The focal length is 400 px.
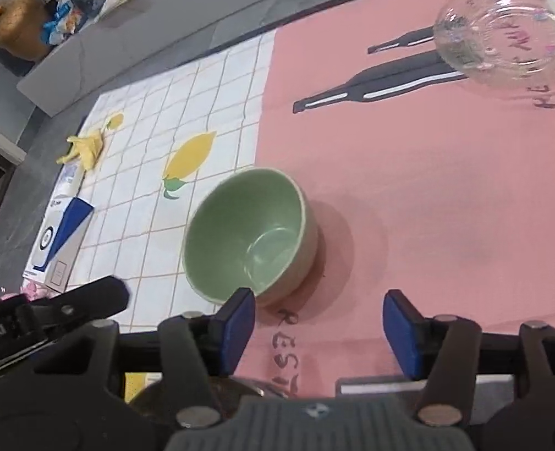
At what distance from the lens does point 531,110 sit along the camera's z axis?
0.240m

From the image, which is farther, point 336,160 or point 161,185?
point 161,185

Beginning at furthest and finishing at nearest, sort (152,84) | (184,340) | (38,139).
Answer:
(38,139) → (152,84) → (184,340)

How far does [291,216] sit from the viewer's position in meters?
0.287

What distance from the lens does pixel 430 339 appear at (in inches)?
3.50

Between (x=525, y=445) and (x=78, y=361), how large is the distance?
8.5cm

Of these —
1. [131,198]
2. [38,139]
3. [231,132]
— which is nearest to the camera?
[231,132]

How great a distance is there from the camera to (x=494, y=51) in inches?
10.88

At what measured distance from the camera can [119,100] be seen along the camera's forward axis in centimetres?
59.7

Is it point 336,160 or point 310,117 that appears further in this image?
point 310,117

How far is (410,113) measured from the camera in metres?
0.295

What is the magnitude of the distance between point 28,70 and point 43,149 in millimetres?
436

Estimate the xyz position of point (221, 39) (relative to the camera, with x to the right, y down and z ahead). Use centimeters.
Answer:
(-20.9, -65.2, 134.8)

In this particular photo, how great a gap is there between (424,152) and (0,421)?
282 millimetres

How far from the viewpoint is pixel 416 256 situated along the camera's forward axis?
0.246m

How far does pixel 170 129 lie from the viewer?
0.461 m

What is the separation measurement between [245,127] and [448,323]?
329mm

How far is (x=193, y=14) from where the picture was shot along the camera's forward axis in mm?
1413

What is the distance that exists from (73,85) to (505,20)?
6.632ft

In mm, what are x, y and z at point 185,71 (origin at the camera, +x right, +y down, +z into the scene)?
(-126, -203, 515)

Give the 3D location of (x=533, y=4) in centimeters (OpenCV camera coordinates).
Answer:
(22.4, -19.5, 27.4)

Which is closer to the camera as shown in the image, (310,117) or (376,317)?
(376,317)

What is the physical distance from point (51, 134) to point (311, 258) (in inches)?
83.57
